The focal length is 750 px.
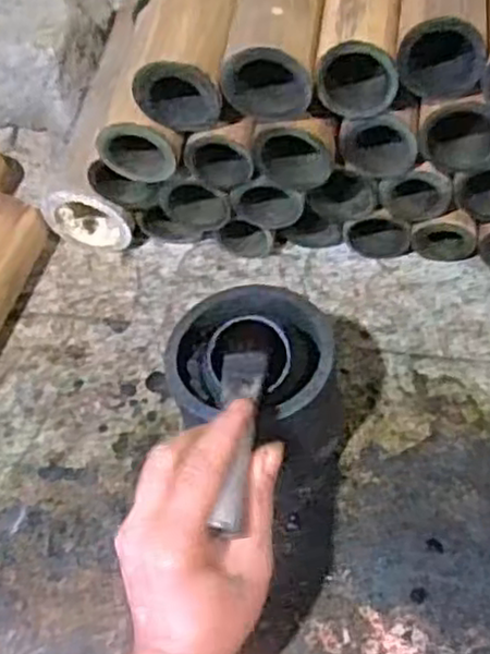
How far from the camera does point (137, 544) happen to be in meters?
0.371

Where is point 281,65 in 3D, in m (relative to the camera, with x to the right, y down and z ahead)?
(0.024, -0.159, 0.479)

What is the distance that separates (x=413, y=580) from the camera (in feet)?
1.518

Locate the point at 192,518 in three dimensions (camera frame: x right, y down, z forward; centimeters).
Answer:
(-2.6, 9.4, 36.6)

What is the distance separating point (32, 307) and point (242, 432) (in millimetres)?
305

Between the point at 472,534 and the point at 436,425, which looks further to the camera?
the point at 436,425

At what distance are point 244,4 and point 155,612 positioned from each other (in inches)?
14.66

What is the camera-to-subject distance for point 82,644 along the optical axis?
1.533 feet

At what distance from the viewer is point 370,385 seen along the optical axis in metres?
0.552

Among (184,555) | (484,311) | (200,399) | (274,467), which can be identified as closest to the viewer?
(184,555)

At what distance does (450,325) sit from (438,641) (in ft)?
0.784

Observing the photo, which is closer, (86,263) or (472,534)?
(472,534)

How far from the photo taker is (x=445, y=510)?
48.7cm

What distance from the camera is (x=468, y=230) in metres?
0.570

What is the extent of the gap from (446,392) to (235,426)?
21.2cm

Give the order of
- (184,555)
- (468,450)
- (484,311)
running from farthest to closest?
(484,311), (468,450), (184,555)

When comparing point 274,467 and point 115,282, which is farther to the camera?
point 115,282

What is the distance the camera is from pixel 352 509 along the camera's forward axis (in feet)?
1.631

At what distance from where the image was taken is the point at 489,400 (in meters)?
0.527

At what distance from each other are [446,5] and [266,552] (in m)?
0.324

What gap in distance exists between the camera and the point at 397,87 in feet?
1.543

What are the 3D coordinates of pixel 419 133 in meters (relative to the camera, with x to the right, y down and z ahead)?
(0.117, -0.128, 0.504)

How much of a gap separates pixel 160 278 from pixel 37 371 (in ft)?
0.406
